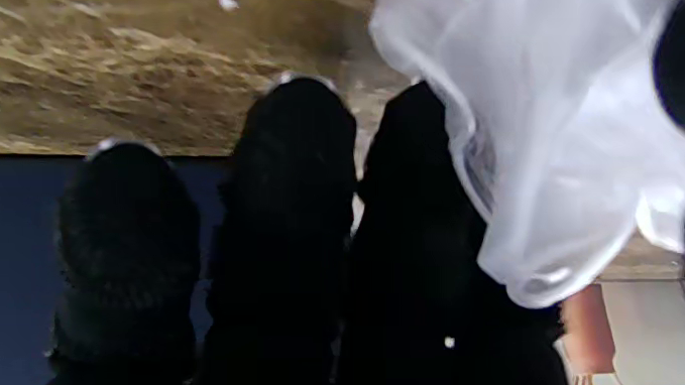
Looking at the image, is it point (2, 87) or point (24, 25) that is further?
point (2, 87)

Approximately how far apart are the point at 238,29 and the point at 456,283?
0.062 metres

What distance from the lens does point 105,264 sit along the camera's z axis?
0.080 meters

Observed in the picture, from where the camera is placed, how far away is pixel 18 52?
0.364ft

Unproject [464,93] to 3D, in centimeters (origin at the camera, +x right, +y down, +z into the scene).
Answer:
(2.1, -1.7, 9.1)

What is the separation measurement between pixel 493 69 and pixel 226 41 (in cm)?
5.2

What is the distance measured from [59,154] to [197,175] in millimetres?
41

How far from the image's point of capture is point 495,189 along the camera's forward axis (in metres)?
0.095

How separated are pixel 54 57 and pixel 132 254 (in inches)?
2.23

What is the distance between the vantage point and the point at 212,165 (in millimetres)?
170

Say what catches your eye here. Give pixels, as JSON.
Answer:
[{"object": "thin white cuff", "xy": [568, 60]}]

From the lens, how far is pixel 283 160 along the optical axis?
0.088 m

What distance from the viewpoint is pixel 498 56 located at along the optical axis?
8.7cm

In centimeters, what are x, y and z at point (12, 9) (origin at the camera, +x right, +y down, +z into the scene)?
(-5.7, -3.2, 9.7)

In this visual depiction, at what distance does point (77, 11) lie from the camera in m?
0.098

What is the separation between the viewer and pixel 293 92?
3.61 inches

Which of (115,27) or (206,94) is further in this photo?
(206,94)

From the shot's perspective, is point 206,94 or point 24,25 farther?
point 206,94
